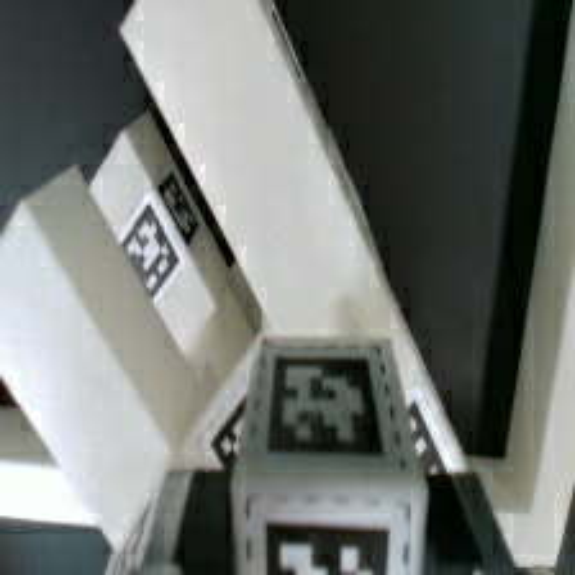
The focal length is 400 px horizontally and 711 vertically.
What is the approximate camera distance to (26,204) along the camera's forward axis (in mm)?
113

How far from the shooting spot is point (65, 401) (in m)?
0.126

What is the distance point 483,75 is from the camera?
20.0cm

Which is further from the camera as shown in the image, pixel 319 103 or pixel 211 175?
pixel 319 103

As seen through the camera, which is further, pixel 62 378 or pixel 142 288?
pixel 142 288

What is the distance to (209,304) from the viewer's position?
19.4 centimetres

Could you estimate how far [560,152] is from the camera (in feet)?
0.651

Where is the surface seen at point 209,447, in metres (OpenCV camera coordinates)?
(-0.026, 0.029, 0.128)

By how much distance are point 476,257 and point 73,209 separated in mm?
190

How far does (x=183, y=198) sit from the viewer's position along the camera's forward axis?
20.2cm

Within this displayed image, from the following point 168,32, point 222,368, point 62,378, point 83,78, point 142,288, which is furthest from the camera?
point 83,78

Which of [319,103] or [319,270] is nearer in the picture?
[319,270]

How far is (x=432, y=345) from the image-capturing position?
0.228 m

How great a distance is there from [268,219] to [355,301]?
0.093 ft

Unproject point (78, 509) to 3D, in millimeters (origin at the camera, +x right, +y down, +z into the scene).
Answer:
(-114, 68, 218)

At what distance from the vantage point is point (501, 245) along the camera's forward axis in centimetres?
21.7

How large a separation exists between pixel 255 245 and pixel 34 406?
0.075m

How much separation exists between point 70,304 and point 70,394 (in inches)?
0.67

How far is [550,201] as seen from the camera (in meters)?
0.206

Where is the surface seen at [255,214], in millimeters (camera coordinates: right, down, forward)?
(-10, -11, 112)

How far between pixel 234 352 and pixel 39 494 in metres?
0.118

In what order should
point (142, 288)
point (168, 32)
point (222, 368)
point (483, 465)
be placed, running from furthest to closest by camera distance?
point (483, 465) > point (222, 368) > point (142, 288) > point (168, 32)

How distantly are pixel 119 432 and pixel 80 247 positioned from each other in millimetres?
35
